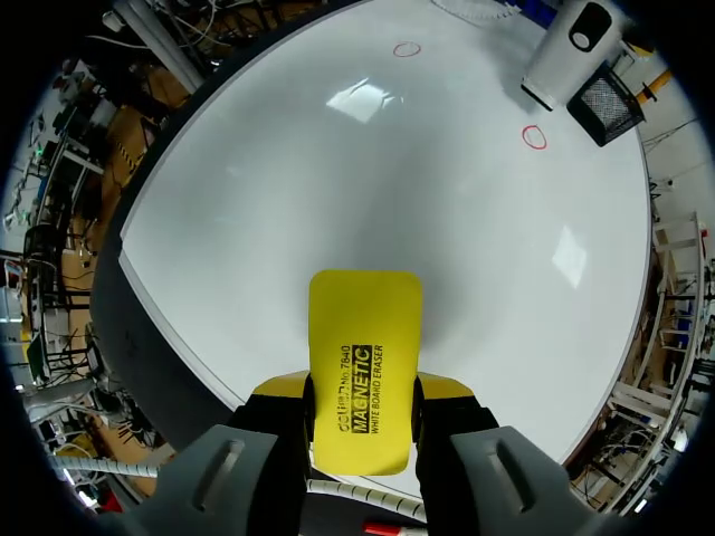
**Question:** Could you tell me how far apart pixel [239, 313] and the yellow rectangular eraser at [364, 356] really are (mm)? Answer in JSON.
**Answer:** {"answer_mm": 110}

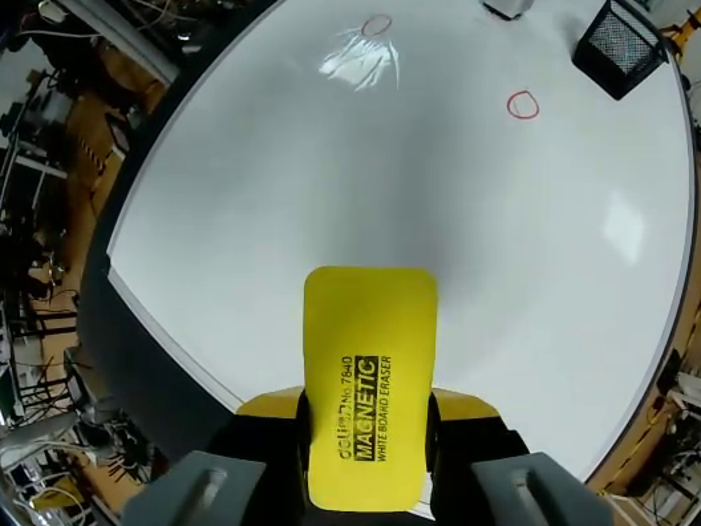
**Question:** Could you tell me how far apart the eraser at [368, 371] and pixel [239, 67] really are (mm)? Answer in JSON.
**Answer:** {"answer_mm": 310}

